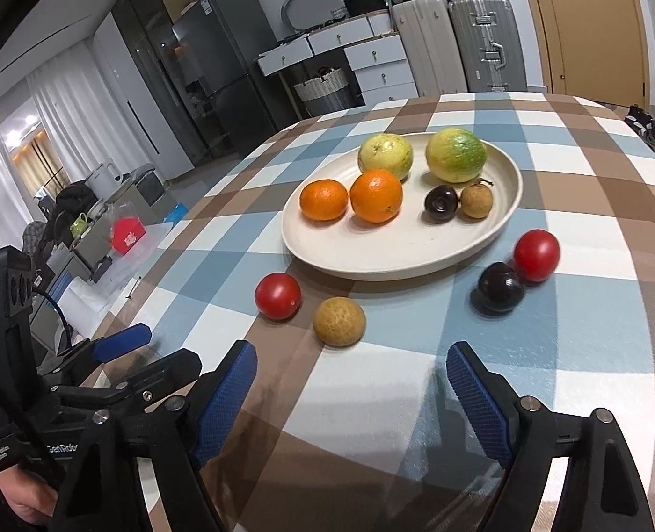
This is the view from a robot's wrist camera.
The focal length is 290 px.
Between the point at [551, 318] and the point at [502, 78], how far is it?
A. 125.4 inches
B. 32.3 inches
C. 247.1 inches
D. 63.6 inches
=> D
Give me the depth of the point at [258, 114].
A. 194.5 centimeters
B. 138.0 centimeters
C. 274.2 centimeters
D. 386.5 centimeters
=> A
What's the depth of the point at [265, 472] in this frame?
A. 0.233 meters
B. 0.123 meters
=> B
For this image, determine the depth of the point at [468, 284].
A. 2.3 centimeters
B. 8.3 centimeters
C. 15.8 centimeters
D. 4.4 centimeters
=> C
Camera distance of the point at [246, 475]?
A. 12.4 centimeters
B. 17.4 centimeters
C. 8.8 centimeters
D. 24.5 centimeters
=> A
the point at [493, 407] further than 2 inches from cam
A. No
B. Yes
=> B
